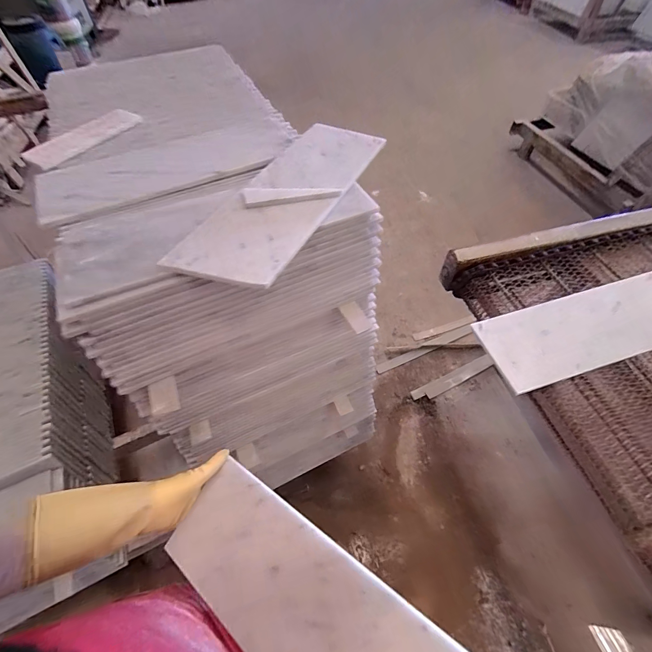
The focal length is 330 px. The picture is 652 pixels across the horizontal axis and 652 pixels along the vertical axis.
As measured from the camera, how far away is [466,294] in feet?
2.605

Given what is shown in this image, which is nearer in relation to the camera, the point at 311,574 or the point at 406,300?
the point at 311,574

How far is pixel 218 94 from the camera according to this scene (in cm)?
84.6

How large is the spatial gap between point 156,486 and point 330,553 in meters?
0.256

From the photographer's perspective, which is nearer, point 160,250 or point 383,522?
point 160,250

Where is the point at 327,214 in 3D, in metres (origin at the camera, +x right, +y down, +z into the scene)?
(0.002, -0.178, 0.528)

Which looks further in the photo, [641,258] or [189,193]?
[641,258]

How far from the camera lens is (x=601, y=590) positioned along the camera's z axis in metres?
1.022

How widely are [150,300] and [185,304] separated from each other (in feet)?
0.148

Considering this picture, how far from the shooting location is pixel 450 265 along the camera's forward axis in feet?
2.710

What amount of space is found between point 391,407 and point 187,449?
913mm

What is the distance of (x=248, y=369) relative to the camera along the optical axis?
638mm

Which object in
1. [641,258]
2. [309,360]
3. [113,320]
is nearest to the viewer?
[113,320]

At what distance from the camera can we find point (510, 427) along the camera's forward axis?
1.318 m

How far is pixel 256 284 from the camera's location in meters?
0.430

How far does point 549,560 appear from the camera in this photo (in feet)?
3.625

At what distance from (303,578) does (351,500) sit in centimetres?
85.9

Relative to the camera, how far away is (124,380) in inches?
20.09

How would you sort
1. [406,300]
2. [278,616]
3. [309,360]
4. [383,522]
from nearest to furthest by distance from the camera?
[278,616] → [309,360] → [383,522] → [406,300]

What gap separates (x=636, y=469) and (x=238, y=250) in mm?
706

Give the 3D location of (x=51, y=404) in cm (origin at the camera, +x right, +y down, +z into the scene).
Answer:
(-74.0, 21.2, 89.1)

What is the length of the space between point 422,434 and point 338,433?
0.490 metres

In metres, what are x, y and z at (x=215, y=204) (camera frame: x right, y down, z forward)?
(-0.179, -0.197, 0.538)
